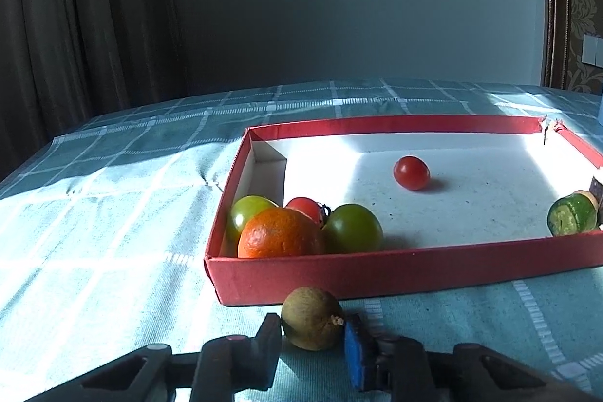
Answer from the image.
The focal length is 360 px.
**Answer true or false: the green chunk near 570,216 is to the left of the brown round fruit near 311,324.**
false

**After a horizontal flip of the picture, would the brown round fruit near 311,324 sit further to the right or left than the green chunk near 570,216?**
right

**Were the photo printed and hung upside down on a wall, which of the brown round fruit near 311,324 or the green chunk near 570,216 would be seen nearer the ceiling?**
the brown round fruit

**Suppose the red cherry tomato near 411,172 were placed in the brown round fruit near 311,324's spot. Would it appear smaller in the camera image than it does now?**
no

